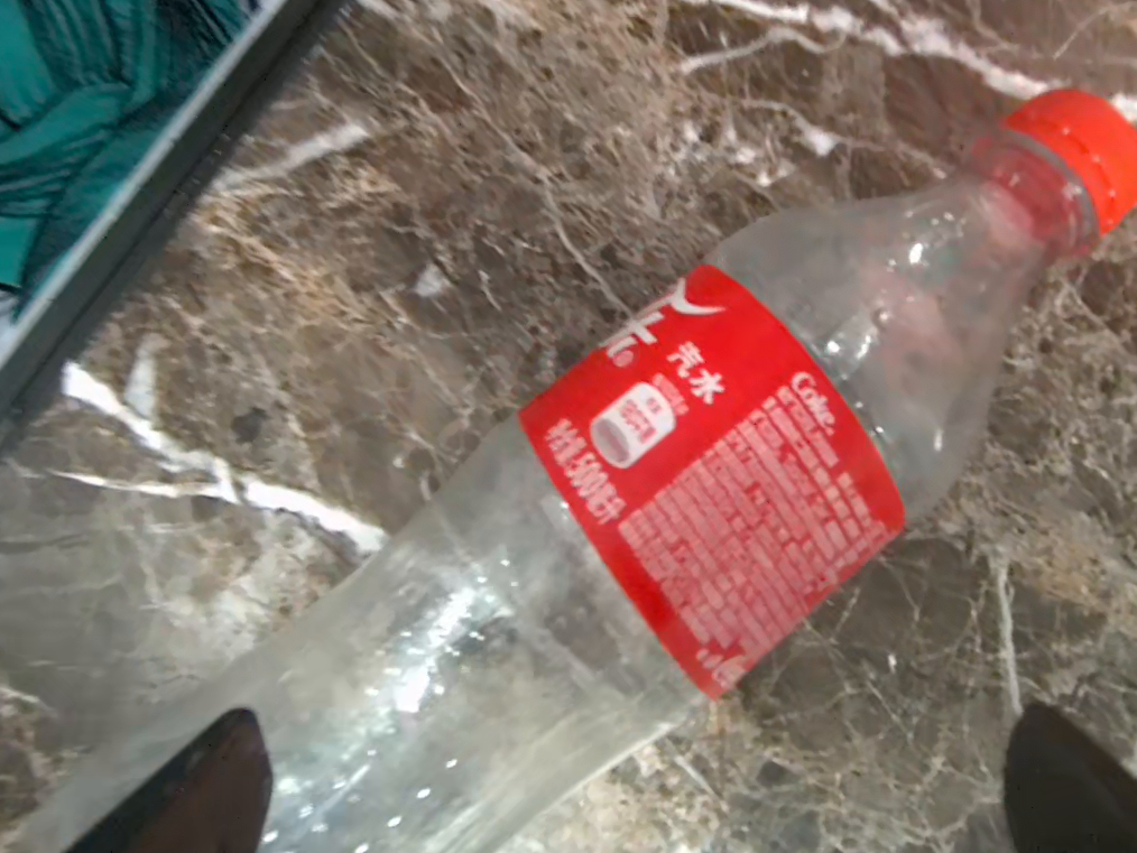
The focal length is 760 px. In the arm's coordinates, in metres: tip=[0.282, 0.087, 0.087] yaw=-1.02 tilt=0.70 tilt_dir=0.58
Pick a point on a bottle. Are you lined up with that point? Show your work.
Bottle: at (654, 519)
Spot straight below the gripper: (626, 693)
Gap right in the picture ≈ 0.005 m
Gap up in the picture ≈ 0.027 m
Picture right, in the arm's axes = (cos(yaw), sin(yaw)) = (cos(-1.02), sin(-1.02)) = (0.523, -0.852)
Picture up, in the arm's axes = (-sin(yaw), cos(yaw)) = (0.852, 0.523)
Move = gap right × picture right + gap up × picture up = 0.005 × (0.523, -0.852) + 0.027 × (0.852, 0.523) = (0.026, 0.010) m
New position = tip + move = (0.282, 0.087) + (0.026, 0.010) = (0.308, 0.097) m
Length of the move = √(0.026² + 0.010²) = 0.028 m
Lined up (within 0.02 m)? 0.028 ≥ 0.02, so no
